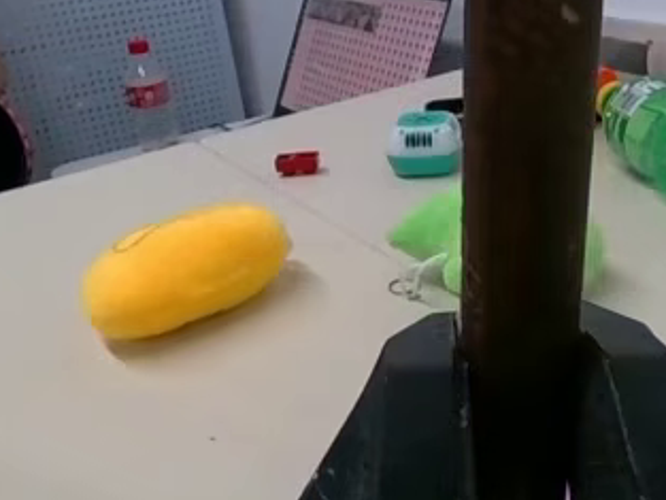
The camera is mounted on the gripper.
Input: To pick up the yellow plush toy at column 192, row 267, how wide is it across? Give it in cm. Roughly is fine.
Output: roughly 5 centimetres
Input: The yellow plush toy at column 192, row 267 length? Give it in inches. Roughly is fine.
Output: roughly 4 inches
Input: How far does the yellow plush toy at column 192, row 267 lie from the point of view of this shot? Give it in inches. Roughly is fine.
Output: roughly 16 inches
